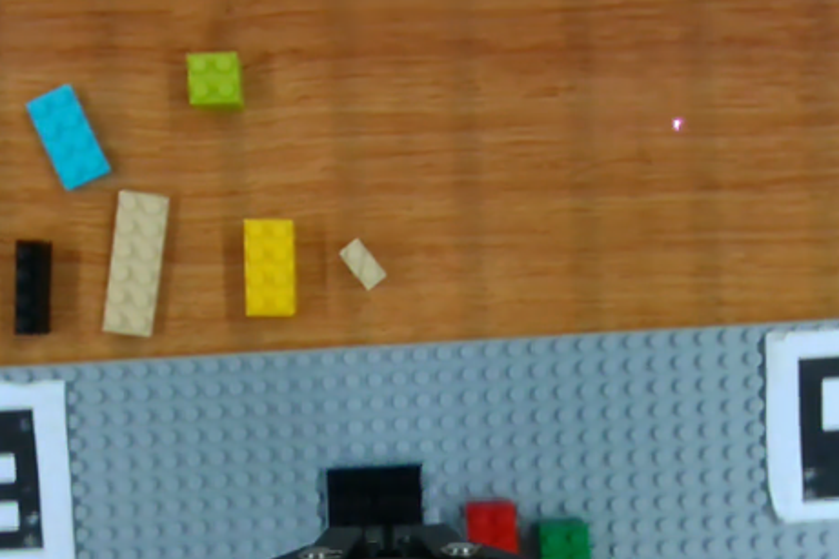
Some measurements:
Q: Tell me if the green block located at (x=212, y=68) would slide into a 4 cm opening without touching the sides.
[1] Yes
[2] No
A: 1
